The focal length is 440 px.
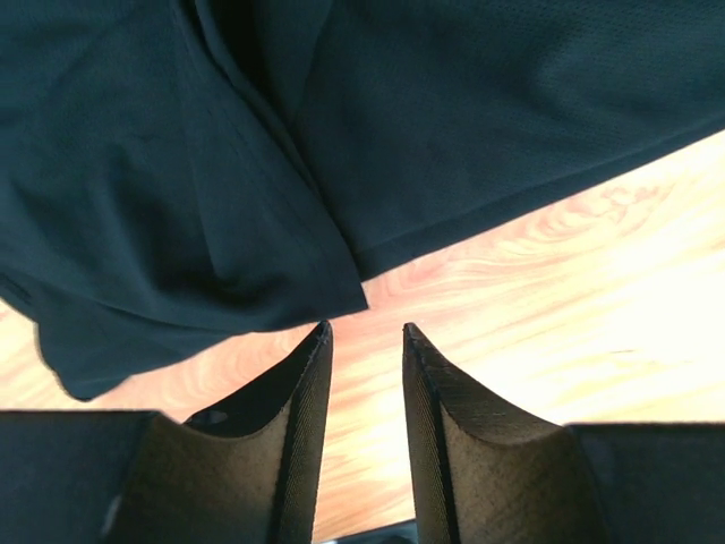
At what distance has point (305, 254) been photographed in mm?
165

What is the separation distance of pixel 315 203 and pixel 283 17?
0.057 metres

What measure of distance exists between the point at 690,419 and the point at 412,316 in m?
0.157

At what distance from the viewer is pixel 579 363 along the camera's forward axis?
205mm

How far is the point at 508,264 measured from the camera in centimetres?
17.7

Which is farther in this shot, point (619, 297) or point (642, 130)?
point (619, 297)

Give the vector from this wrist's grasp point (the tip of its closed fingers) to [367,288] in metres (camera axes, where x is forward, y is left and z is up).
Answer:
(0.038, 0.000, 0.015)

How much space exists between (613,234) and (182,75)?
160 millimetres

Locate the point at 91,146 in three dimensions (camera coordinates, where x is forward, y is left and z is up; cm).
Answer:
(15.1, 9.6, 4.4)

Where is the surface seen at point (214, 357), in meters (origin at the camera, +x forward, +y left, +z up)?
(0.217, 0.076, -0.040)

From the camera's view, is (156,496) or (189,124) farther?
(189,124)

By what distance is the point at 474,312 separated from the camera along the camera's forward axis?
0.191 m

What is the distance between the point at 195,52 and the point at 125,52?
3.1cm

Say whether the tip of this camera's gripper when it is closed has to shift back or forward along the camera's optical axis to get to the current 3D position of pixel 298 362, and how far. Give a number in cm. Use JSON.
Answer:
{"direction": "back", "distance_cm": 4.1}

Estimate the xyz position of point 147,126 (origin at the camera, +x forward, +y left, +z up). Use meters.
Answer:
(0.150, 0.076, 0.051)

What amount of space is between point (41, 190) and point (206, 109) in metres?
0.072

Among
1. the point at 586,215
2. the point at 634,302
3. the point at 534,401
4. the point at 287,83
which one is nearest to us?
the point at 287,83

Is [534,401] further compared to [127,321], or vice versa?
[534,401]

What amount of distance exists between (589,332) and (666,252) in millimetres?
46

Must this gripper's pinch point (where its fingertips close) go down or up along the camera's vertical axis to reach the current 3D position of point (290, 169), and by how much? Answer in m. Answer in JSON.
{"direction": "up", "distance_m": 0.055}

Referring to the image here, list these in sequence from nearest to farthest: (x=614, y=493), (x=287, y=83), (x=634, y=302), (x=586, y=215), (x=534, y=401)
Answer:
(x=614, y=493) → (x=287, y=83) → (x=586, y=215) → (x=634, y=302) → (x=534, y=401)

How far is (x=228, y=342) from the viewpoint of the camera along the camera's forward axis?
211mm

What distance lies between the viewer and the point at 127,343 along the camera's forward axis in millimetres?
196

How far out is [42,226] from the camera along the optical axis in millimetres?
158

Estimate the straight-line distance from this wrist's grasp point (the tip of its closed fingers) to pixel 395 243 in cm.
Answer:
3.8

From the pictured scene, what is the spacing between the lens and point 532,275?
179 mm

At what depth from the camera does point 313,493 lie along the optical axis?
10.2 centimetres
